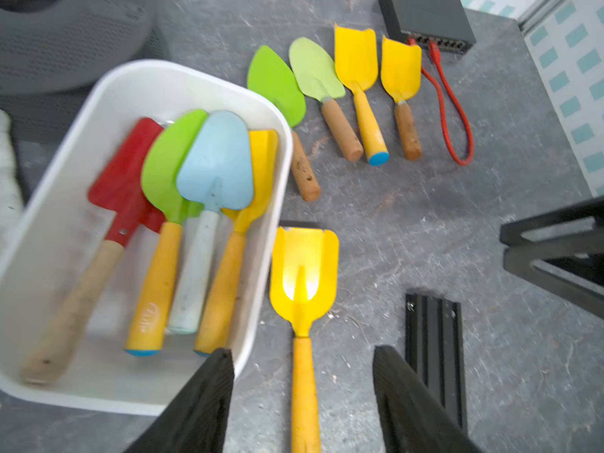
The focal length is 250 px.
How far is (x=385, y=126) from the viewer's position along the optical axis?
14.16 inches

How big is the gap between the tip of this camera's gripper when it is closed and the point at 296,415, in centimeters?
16.4

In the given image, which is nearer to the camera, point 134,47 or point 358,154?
point 134,47

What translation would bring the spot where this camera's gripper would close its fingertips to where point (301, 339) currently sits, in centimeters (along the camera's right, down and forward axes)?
(0.0, 5.2, 14.6)

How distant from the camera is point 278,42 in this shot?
34.4 centimetres

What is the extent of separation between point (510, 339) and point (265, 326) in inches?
12.23

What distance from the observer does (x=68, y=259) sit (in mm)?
199

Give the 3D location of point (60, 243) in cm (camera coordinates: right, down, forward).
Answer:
(-18.2, 1.2, 18.9)

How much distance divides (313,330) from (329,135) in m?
0.222

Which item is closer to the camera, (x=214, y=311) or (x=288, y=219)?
(x=214, y=311)

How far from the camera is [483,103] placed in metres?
0.438

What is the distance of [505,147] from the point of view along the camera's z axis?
425 millimetres

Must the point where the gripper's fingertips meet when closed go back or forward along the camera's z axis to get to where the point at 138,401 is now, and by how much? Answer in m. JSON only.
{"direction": "forward", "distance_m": 0.070}

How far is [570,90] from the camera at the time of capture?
0.535m

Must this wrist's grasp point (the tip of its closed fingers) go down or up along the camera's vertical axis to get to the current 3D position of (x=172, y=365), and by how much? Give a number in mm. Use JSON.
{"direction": "down", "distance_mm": 63}

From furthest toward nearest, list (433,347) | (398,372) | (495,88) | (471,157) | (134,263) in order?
1. (495,88)
2. (471,157)
3. (433,347)
4. (134,263)
5. (398,372)

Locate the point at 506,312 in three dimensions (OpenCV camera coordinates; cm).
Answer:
(26.7, 10.5, 33.6)

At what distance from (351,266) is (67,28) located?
0.327 meters

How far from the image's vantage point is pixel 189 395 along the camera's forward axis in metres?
0.070

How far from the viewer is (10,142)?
0.738 feet

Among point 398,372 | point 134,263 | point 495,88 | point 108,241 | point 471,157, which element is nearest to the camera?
point 398,372

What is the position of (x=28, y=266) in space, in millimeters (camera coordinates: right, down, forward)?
(-182, 25, 167)

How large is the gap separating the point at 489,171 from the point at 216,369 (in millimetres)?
467

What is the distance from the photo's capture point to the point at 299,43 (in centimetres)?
34.6

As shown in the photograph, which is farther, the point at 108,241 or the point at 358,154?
the point at 358,154

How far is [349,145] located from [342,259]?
0.124m

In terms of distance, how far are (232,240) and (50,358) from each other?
137 mm
